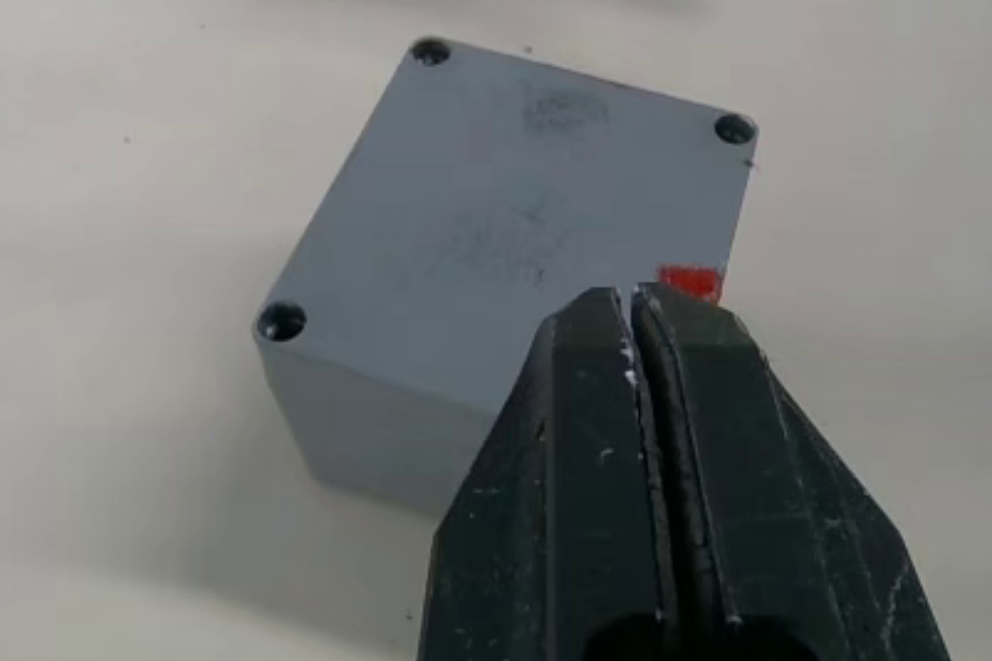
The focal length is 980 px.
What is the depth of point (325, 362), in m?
0.16
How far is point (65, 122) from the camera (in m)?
0.26
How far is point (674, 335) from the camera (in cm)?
7.9
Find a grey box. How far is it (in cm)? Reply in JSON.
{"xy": [508, 186], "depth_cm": 18.2}
